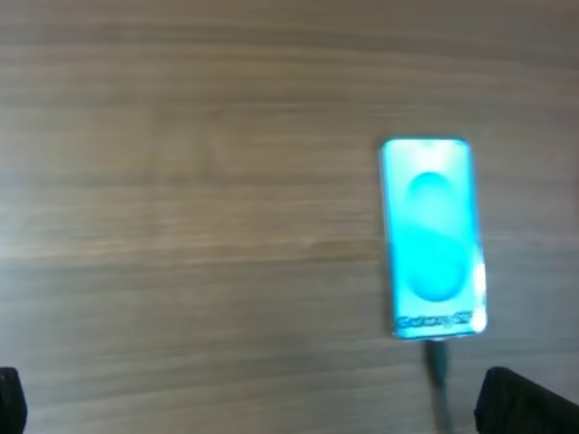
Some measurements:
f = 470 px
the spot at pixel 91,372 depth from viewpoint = 27.9 centimeters
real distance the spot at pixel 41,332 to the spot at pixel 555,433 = 28.0 centimeters
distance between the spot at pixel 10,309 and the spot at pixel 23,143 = 10.4 centimeters
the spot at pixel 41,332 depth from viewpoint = 27.4 centimeters
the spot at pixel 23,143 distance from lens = 28.5 centimeters
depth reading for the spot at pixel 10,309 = 27.1 centimeters
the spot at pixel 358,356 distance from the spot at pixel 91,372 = 17.8 centimeters
